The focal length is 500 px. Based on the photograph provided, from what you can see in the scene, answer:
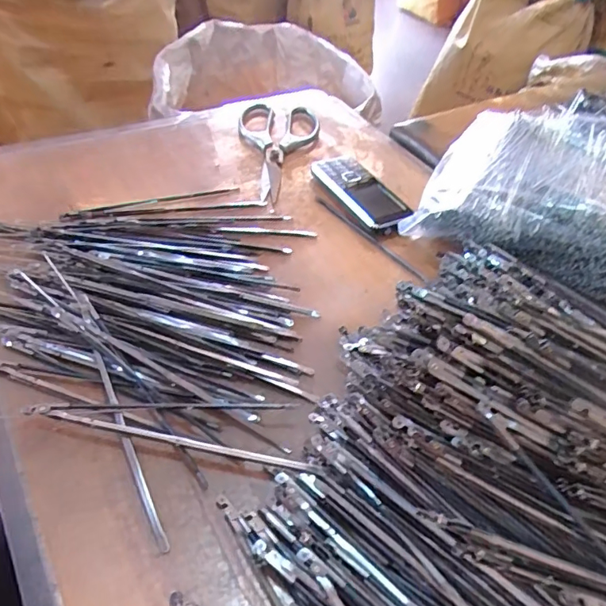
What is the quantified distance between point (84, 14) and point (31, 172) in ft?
1.43

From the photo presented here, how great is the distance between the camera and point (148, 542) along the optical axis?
278 mm

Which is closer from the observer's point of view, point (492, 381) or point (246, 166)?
point (492, 381)

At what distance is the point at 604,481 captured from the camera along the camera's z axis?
249mm

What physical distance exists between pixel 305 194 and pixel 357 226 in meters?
0.07

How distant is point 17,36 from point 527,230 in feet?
2.73

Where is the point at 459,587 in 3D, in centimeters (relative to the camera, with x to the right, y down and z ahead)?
(8.1, 14.7, 25.9)

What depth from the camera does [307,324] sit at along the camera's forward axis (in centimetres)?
39.8

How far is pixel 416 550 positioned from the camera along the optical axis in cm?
27.0

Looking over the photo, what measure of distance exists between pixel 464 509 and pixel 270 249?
0.27m

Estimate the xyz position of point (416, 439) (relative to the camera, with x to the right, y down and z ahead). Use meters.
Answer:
(0.060, 0.073, 0.267)

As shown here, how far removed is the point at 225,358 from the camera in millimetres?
356

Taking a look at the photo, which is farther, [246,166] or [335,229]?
[246,166]

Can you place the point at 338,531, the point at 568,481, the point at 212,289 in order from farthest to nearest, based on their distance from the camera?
the point at 212,289, the point at 338,531, the point at 568,481

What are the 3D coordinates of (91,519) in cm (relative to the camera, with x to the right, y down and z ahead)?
(-12.0, 12.3, 28.5)

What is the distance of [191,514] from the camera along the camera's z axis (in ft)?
0.95

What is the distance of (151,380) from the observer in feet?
1.14

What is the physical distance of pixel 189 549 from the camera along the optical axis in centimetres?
27.7

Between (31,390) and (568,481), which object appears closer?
(568,481)

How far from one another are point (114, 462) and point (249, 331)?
0.426 ft

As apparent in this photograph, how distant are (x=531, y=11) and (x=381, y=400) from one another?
155.9 cm

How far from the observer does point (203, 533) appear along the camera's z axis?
28.3cm

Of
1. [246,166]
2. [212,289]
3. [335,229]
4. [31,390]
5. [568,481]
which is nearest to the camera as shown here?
[568,481]
